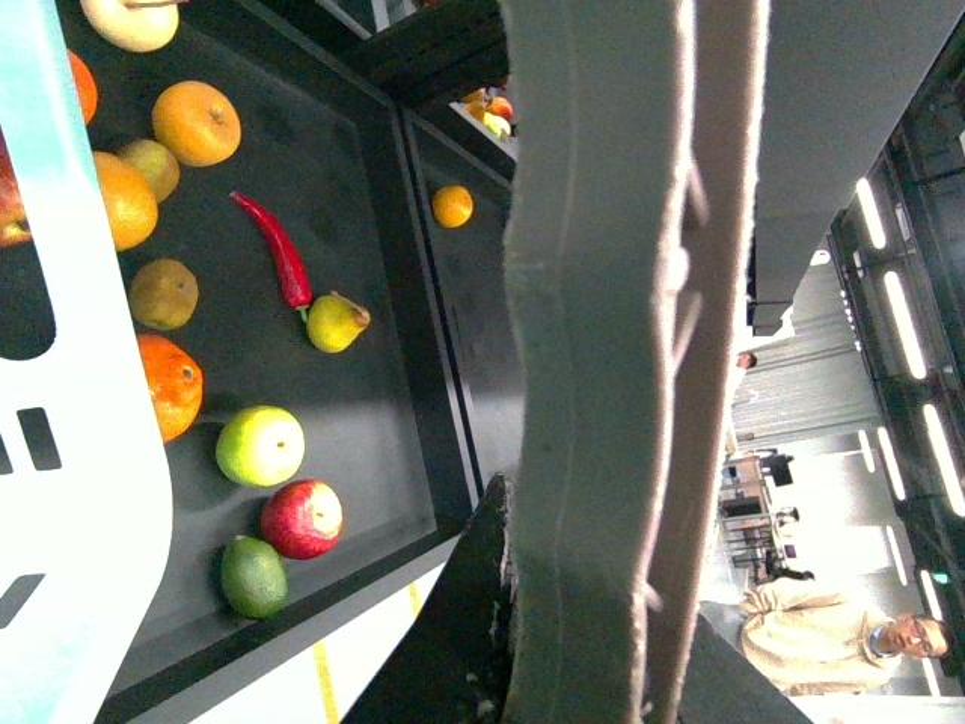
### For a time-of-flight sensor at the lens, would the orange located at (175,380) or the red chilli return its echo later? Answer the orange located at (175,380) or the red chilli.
The red chilli.

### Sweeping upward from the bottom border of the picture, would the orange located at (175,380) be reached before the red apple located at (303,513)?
No.

